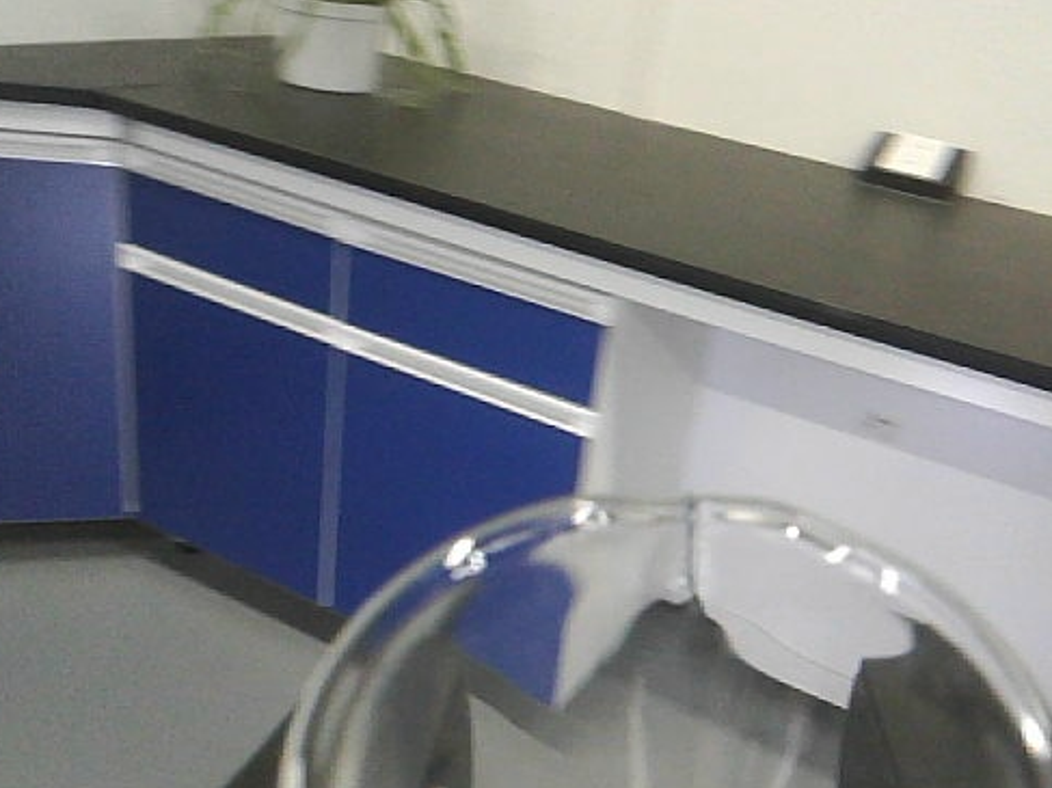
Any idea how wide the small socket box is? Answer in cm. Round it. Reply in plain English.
Measured across, the small socket box comes to 14 cm.
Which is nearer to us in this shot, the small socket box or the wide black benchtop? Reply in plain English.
In this photo, of the small socket box and the wide black benchtop, the one closer to the camera is the wide black benchtop.
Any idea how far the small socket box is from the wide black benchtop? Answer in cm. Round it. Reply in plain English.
In the real scene, the small socket box and the wide black benchtop are separated by 48 cm, point to point.
